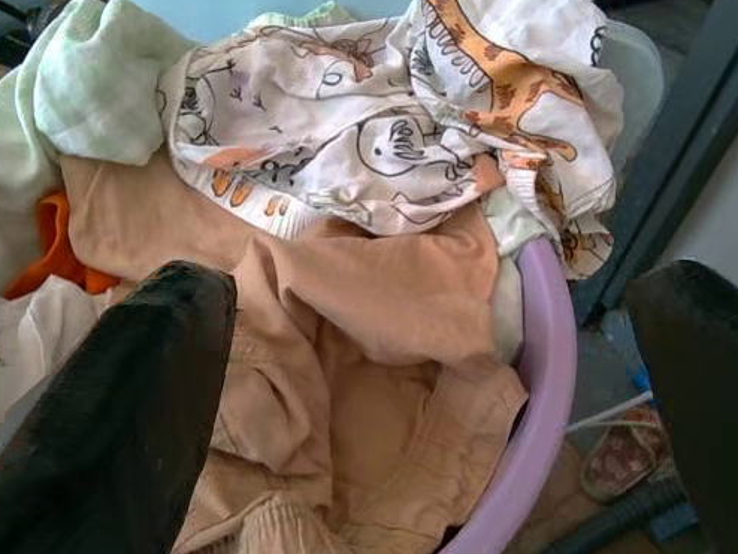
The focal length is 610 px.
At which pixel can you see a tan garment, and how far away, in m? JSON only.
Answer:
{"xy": [357, 345], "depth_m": 0.264}

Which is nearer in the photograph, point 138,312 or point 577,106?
point 138,312

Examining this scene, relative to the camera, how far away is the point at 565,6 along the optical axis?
0.325 m

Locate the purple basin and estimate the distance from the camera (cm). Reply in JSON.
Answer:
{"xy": [535, 388], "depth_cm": 27.9}

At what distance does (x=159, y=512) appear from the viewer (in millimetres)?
75

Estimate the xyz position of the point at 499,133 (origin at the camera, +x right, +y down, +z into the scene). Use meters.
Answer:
(0.071, -0.077, 0.322)

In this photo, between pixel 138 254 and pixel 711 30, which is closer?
pixel 138 254

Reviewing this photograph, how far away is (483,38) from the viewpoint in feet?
1.085

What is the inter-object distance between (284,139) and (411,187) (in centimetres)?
8.5

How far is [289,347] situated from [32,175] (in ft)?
0.603

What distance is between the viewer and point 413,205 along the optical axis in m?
0.326

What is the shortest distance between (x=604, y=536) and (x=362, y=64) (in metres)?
0.727

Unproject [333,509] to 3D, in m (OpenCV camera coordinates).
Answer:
(-0.014, 0.097, 0.259)

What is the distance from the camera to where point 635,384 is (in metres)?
0.908

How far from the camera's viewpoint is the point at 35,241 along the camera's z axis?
34.5 centimetres

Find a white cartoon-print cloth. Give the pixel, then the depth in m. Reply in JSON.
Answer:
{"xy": [402, 120], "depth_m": 0.333}

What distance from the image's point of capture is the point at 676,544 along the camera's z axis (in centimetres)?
81.2

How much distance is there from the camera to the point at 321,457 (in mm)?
254

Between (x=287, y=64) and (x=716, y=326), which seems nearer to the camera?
(x=716, y=326)

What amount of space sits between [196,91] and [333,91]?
0.080 metres
